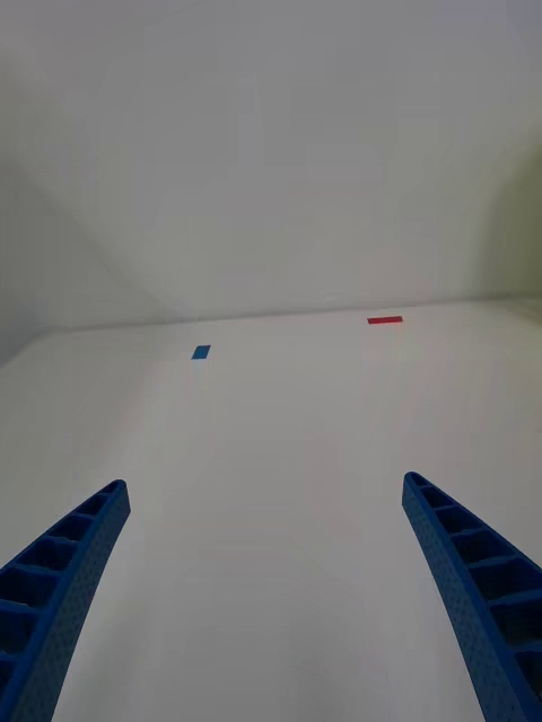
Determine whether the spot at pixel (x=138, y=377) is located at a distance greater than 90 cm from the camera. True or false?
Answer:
False
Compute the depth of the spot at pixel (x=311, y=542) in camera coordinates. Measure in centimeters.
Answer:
29.9 cm, roughly.
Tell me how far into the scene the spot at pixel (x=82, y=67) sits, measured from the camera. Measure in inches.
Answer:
Depth: 19.0 in.
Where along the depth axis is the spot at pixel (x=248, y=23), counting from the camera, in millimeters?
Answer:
Around 458 mm.
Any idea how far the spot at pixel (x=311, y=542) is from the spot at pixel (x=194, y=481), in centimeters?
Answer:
About 11.5 cm apart.
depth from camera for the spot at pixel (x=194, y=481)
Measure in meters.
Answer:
About 0.367 m.
